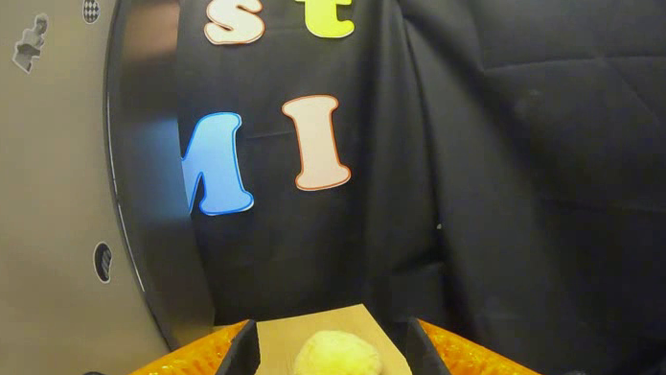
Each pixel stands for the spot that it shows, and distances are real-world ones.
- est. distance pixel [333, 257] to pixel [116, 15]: 0.787m.
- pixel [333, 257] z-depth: 0.825m.
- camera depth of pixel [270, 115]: 0.774m.
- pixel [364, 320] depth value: 0.677m.
